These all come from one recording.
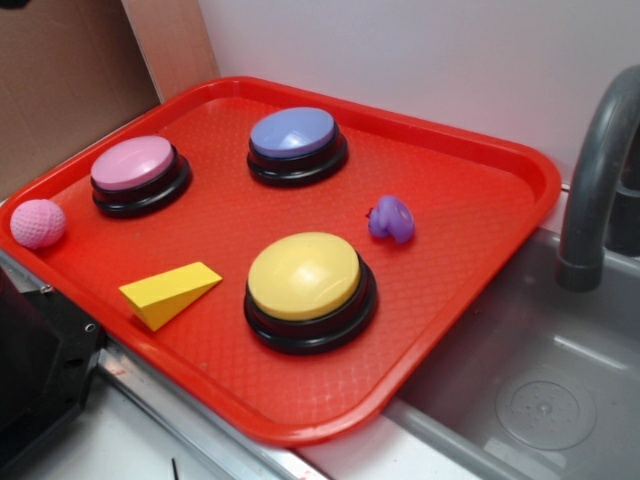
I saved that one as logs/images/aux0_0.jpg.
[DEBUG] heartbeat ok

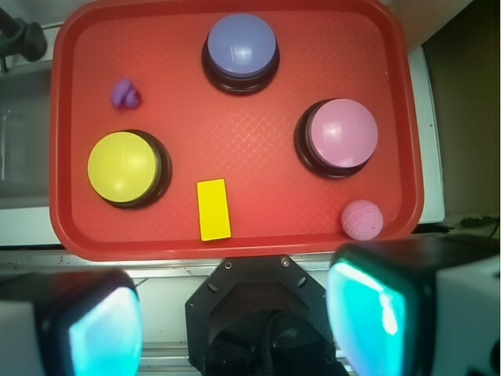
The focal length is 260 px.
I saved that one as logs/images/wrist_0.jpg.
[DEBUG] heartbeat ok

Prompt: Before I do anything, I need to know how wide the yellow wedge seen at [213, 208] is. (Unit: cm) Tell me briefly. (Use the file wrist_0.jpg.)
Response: About 2.9 cm, judging by the image.

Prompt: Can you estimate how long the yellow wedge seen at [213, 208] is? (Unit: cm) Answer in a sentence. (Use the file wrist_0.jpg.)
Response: That's around 6.0 cm.

